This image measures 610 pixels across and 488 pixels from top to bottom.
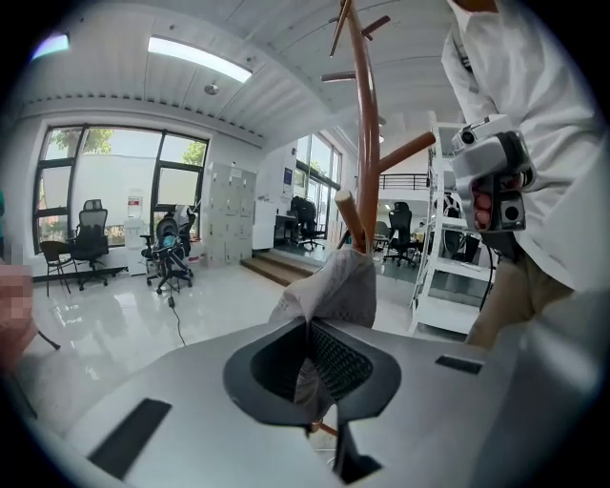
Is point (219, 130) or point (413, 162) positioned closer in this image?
point (219, 130)

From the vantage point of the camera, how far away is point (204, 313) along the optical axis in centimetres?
117.6

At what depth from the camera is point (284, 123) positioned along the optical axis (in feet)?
8.04

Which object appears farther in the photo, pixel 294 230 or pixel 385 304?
pixel 294 230

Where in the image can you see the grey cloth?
(330, 286)

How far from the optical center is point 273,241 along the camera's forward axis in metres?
3.33

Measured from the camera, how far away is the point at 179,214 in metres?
1.76

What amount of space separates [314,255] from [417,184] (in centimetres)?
655.0

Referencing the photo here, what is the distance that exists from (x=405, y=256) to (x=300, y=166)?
4.26m

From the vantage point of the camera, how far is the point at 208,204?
2.19 meters

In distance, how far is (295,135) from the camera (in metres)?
2.51

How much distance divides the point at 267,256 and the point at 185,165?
8.520ft

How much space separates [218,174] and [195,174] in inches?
33.56

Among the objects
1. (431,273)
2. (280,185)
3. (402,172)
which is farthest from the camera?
(402,172)

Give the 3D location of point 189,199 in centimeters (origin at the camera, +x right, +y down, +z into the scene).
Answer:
(-242.0, -97.3, 245.9)

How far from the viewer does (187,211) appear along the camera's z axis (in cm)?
183.1

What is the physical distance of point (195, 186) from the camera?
2499mm

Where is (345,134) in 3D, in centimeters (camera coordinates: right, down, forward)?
(175.6, -484.0, 521.9)
